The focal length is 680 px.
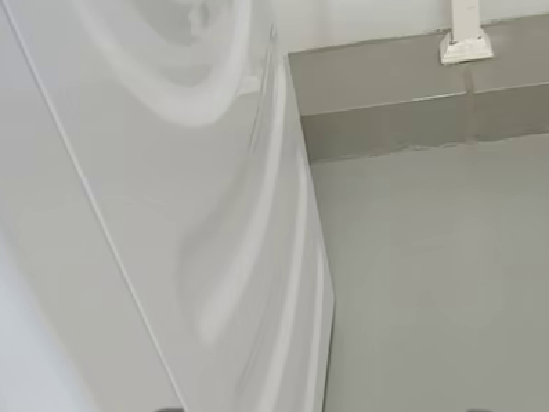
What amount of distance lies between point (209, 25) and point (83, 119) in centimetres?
18.8

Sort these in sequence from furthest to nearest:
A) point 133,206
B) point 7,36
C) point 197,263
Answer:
point 197,263 → point 133,206 → point 7,36

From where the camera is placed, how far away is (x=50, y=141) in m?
0.23

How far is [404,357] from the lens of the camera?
69.0 cm

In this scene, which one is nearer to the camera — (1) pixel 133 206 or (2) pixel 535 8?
(1) pixel 133 206

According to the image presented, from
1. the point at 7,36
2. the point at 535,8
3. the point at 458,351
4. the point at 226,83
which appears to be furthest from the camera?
the point at 535,8

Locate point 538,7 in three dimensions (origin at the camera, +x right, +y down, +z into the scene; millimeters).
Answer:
(454, -333, 1262)

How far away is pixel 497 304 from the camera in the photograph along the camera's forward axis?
732mm

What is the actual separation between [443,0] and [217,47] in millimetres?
865

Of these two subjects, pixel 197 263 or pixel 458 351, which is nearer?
pixel 197 263

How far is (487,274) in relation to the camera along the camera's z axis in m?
0.78

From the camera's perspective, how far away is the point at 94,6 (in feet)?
0.90

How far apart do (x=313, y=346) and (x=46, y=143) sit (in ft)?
1.43

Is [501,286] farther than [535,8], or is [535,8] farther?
[535,8]

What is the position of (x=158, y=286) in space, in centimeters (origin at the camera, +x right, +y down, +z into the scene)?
(-5.0, 3.4, 29.1)

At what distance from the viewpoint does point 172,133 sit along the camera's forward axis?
13.30 inches

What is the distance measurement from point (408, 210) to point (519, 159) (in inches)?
7.47

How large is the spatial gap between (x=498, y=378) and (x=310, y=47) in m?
0.80

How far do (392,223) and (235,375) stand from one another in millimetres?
573

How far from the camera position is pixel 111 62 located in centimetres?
28.0

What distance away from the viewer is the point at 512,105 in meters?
1.02

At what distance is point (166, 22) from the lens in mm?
354

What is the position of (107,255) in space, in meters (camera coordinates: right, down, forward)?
(-0.061, 0.018, 0.252)
